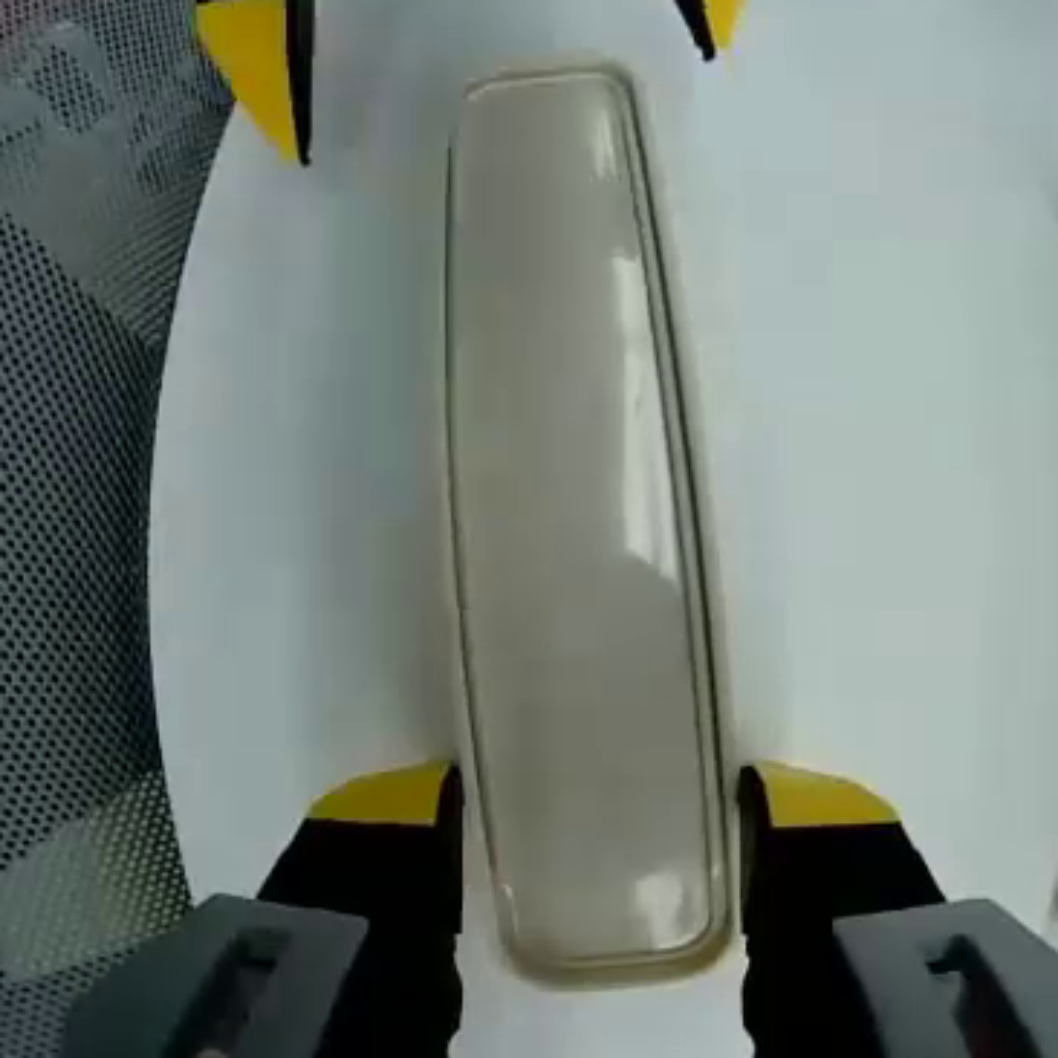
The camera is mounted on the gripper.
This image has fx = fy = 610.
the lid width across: 5.3 cm
